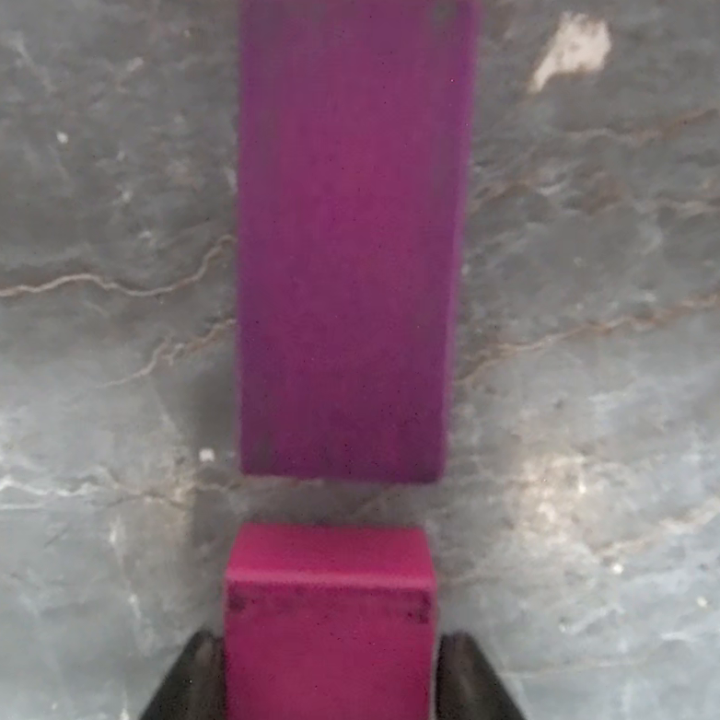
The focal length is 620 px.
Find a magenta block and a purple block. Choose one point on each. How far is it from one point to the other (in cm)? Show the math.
Magenta block: at (330, 610), depth ≈ 8.7 cm
Purple block: at (355, 62), depth ≈ 7.4 cm
Offset across the image ≈ 6.7 cm
Depth offset = 8.7 - 7.4 = 1.3 cm
Straight-line distance = sqrt(offset across the image^2 + depth offset^2) = sqrt(6.7^2 + 1.3^2) = 6.8 cm
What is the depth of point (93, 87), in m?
0.090
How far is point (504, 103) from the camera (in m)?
0.089
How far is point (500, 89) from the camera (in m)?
0.088
